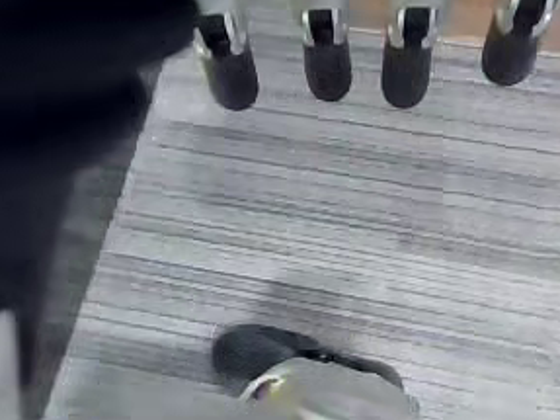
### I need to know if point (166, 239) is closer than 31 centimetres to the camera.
no

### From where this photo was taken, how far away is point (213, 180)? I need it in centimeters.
Somewhere near 67.5 centimetres.

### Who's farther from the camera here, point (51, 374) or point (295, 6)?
That would be point (51, 374).

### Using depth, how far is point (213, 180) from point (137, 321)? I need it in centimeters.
About 16.7 centimetres.

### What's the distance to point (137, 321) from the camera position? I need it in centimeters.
I'd say 65.4 centimetres.

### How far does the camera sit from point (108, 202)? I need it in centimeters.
69.6 centimetres or so.

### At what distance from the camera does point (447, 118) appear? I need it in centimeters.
About 63.6 centimetres from the camera.

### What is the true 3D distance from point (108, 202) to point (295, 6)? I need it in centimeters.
Around 58.1 centimetres.

